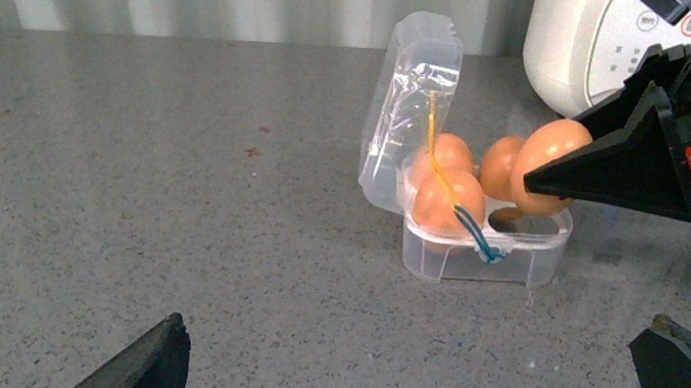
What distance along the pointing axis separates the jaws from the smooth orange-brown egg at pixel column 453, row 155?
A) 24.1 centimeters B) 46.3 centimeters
A
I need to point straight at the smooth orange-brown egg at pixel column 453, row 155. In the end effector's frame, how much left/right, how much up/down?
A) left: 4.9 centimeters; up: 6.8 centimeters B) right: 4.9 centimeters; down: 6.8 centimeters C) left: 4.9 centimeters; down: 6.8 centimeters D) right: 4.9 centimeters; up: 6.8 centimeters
B
